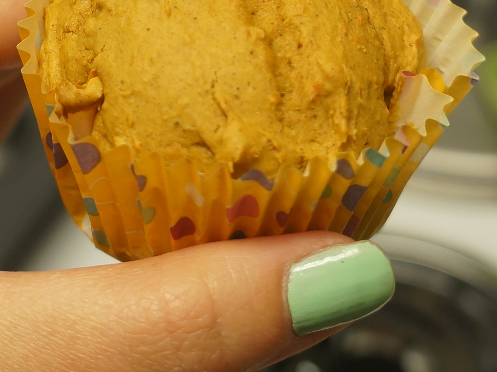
How far away from the viewer does the paper cupcake liner at pixel (x=249, y=200) sit, in cm? -> 15.8
